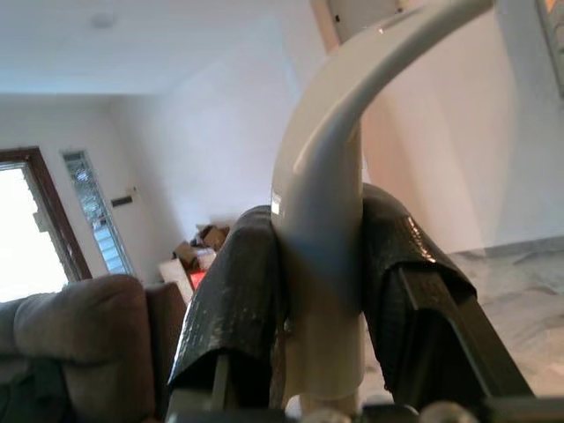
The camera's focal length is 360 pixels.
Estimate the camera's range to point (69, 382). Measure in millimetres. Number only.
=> 917
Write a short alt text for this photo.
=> Black gripper holding a pale curved object indoors
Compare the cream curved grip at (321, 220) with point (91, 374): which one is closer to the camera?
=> cream curved grip at (321, 220)
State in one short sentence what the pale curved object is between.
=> The pale curved object is between the two black gripper fingers.
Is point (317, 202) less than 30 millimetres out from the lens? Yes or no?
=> No
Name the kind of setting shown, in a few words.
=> A white-walled living room
